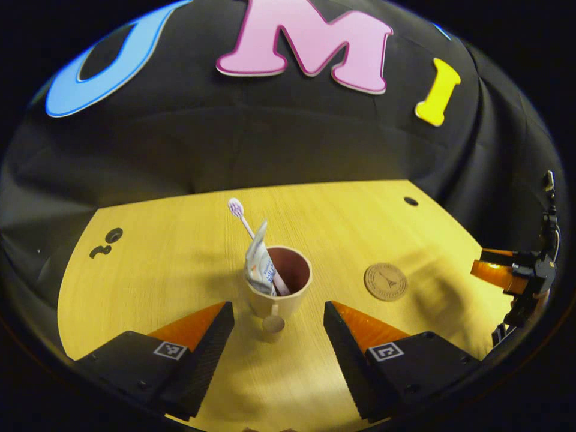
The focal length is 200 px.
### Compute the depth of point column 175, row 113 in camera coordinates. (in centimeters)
~25.4 centimeters.

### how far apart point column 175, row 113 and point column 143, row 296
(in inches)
~14.0 inches.

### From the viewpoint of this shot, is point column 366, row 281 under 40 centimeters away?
Yes.

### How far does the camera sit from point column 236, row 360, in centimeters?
~16.8 centimeters.

